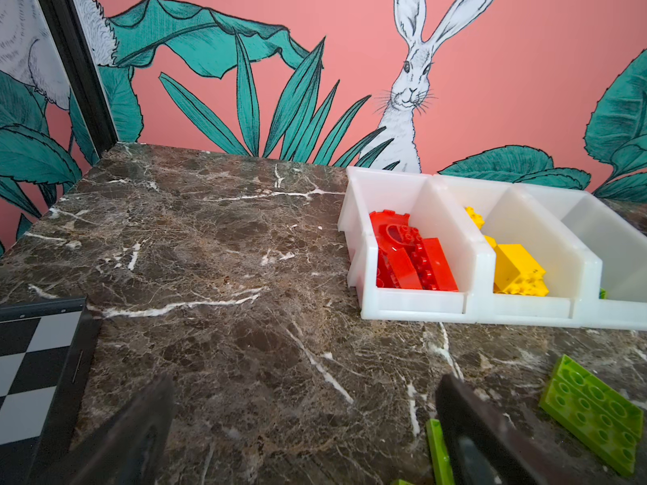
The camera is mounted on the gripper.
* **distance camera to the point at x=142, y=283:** 10.9 inches
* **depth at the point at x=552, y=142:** 22.6 inches
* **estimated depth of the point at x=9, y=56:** 11.6 inches
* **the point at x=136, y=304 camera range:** 10.2 inches
